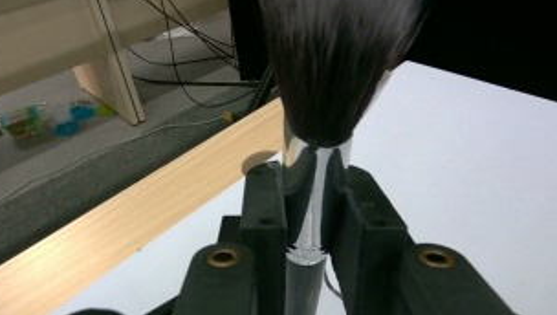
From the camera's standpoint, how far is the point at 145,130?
166.1 cm

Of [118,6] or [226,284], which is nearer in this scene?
[226,284]

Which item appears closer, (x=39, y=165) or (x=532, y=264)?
(x=532, y=264)

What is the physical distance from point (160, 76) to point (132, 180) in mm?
787

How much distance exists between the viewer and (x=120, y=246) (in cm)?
34.2

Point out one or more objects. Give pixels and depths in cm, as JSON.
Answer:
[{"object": "brush", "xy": [316, 160], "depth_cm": 8.2}]

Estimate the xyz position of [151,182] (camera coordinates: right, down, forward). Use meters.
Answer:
(-0.130, 0.025, 0.404)

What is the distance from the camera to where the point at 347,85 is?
2.78 inches

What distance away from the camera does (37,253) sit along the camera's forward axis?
338mm

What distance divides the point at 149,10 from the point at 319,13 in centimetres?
161.3

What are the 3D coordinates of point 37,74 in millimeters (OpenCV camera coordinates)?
(-815, -282, 1332)

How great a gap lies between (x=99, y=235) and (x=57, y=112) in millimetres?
1697

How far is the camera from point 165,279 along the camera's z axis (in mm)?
285

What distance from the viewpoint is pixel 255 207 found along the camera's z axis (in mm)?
85

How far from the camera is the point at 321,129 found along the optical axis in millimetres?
78

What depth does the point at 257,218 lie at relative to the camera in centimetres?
8.0

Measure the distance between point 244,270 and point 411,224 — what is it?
268 mm
